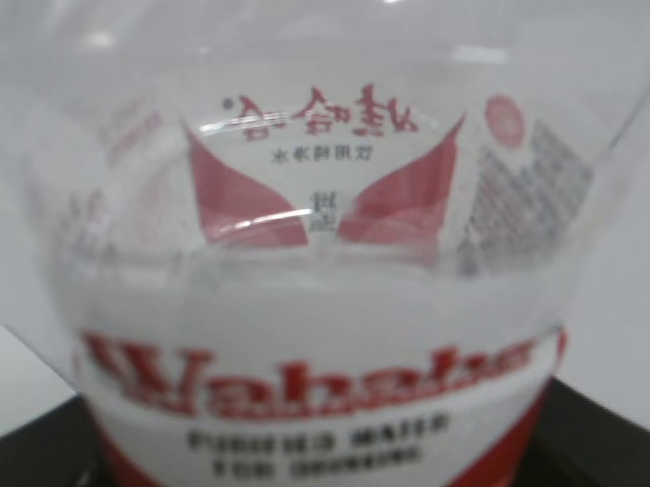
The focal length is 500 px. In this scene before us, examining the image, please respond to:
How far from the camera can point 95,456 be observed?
0.201 ft

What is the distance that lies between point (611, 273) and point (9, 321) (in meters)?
0.396

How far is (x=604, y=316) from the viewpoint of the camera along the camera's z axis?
0.289 meters

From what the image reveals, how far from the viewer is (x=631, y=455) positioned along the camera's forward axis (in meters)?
0.060

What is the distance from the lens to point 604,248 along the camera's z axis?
28.4 cm

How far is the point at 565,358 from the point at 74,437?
29.3 centimetres

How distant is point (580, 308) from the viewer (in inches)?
11.44

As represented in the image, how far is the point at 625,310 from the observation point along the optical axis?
28.7 cm

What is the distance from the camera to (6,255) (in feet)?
1.139

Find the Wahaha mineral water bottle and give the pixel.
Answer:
[315, 264]

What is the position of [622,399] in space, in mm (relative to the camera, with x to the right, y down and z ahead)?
(173, 102, 295)

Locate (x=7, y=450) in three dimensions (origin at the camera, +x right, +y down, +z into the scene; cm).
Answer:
(-4.0, 2.8, 6.3)

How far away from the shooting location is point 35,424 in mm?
70

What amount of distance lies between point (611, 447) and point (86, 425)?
69mm
